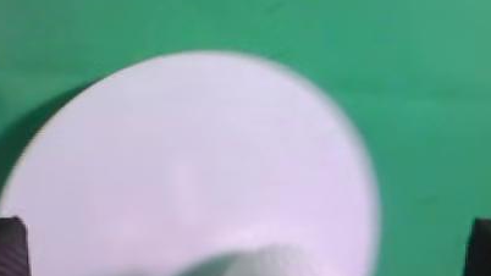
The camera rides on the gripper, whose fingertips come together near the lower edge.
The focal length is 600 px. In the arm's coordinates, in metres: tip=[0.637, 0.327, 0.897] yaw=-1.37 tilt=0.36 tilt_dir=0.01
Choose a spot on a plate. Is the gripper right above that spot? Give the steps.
Plate: at (181, 202)
Spot straight below the gripper: (232, 200)
Error right in the picture ≈ -0.016 m
Error up in the picture ≈ -0.001 m
Picture right, in the arm's axes = (cos(yaw), sin(yaw)) = (cos(-1.37), sin(-1.37)) = (0.199, -0.980)
Picture up, in the arm's axes = (-sin(yaw), cos(yaw)) = (0.980, 0.199)
Move = error right · picture right + error up · picture up = -0.016 · (0.199, -0.980) + (-0.001) · (0.980, 0.199) = (-0.004, 0.015) m
Target = tip + move = (0.637, 0.327) + (-0.004, 0.015) = (0.633, 0.342) m
Length of the move = √((-0.004)² + 0.015²) = 0.016 m
Lined up (within 0.02 m)? 0.016 < 0.02, so yes
